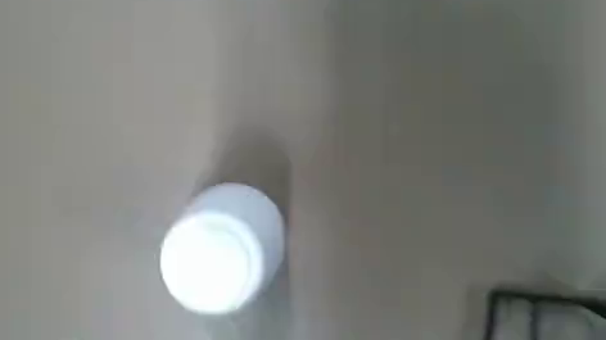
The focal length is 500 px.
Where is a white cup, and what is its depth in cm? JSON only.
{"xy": [221, 245], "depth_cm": 25.8}
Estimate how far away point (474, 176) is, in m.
0.330
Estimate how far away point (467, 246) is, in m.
0.333
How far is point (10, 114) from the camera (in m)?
0.352
